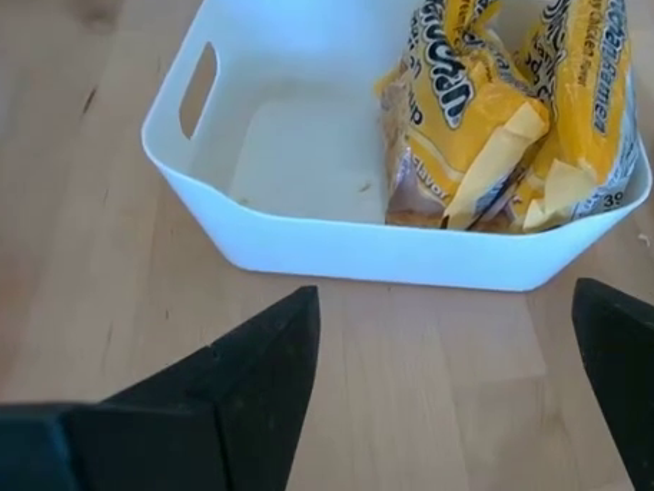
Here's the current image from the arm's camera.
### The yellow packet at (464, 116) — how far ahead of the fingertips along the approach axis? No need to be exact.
7 centimeters

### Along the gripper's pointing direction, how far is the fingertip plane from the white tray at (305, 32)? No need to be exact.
19 centimeters

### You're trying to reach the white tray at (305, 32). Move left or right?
Left

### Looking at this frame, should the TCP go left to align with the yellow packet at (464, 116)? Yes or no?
No

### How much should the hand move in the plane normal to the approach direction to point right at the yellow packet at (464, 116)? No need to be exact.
1 centimeter right / 4 centimeters up

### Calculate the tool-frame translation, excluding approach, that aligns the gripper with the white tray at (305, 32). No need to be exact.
6 centimeters left; 7 centimeters up

